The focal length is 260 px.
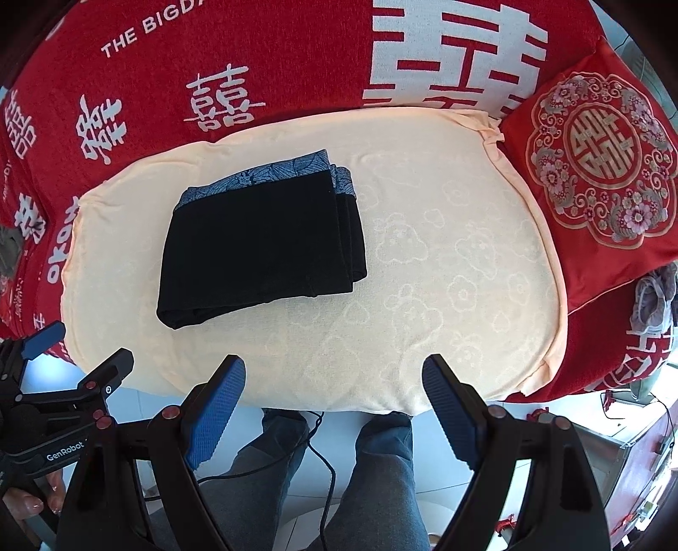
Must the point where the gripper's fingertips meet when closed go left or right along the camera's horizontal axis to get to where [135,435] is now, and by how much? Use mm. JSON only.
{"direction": "left", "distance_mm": 68}

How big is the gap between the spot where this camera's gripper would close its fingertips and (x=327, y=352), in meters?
0.220

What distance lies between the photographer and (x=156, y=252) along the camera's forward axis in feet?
1.358

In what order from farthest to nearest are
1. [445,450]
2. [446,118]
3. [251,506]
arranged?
[445,450]
[446,118]
[251,506]

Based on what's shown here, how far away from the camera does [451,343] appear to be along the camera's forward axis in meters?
0.329

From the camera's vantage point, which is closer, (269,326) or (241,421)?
(269,326)

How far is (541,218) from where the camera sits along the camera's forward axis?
1.033 feet

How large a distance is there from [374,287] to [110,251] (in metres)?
0.569

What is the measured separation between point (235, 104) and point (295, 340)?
44.2cm

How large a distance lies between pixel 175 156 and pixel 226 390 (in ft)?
1.944

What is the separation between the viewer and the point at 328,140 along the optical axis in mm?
415

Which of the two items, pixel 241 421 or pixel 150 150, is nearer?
pixel 150 150

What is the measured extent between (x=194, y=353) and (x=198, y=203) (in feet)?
0.769

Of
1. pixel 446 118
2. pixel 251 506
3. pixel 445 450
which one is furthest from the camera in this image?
pixel 445 450

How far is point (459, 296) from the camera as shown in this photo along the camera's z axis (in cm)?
33.2

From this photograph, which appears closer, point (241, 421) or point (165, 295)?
point (165, 295)

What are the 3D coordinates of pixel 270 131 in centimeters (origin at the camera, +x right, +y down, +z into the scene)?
(-12.4, -30.9, 43.2)

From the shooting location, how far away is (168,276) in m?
0.319

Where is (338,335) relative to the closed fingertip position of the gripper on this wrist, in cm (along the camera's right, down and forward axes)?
(0.4, 2.4, 21.4)

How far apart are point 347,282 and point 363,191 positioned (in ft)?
0.564

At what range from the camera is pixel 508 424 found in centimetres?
6.2

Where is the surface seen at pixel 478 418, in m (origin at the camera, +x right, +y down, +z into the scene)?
(0.046, 0.041, 0.067)

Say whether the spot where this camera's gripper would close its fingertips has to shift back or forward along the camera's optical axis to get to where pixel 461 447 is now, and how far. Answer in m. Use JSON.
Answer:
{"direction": "back", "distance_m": 0.060}

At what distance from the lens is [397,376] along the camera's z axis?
34.0 centimetres

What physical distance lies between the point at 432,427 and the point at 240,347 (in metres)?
0.731

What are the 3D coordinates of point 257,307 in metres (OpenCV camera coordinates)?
(-0.108, 0.024, 0.357)

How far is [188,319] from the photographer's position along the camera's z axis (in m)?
0.341
